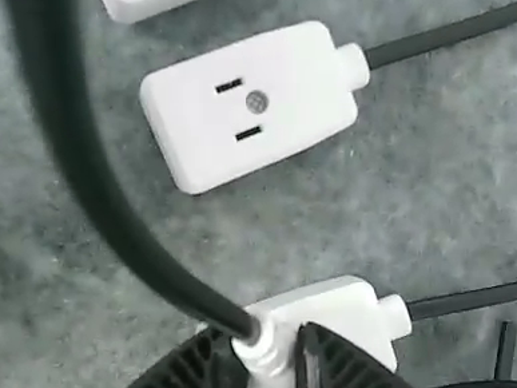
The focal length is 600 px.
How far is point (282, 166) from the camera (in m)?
0.17
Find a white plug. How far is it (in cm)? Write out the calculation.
Position in the image: (235, 109)
Edges: (158, 140), (363, 56)
Size in pixels = √((363 - 158)² + (140 - 56)²) = 222 px
Actual size ≈ 6.0 cm
Distance = focal length · actual size / size in pixels = 600 · 6.0 / 222 = 16.2 cm
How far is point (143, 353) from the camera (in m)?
0.17
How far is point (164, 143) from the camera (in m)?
0.15
